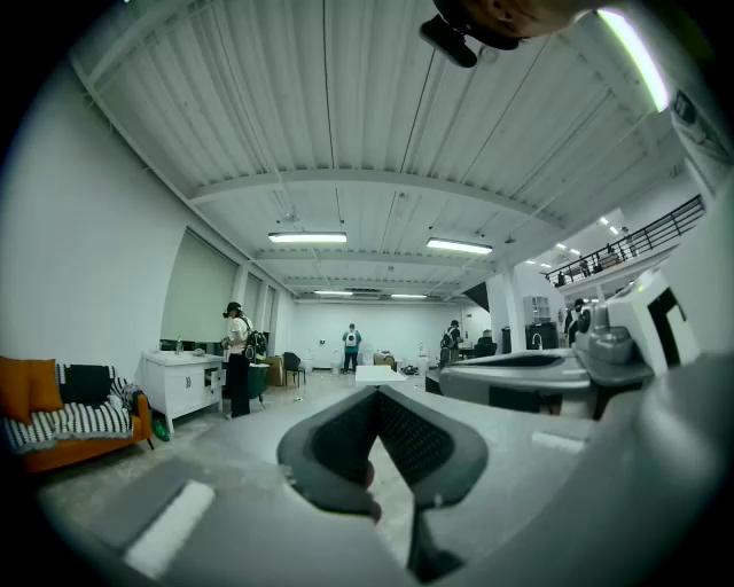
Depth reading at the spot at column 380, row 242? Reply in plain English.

About 9.7 ft from the camera.

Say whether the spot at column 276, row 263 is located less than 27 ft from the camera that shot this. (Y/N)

Y.

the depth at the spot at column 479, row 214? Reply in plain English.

I'd say 6.7 ft.

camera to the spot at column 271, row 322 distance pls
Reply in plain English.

I'd estimate 14.1 ft.

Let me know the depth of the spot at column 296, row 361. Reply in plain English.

Depth: 10.9 ft.

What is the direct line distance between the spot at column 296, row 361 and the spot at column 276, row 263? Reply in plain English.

Somewhere around 7.3 ft.

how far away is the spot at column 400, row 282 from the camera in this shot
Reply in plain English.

It's roughly 15.5 ft from the lens.

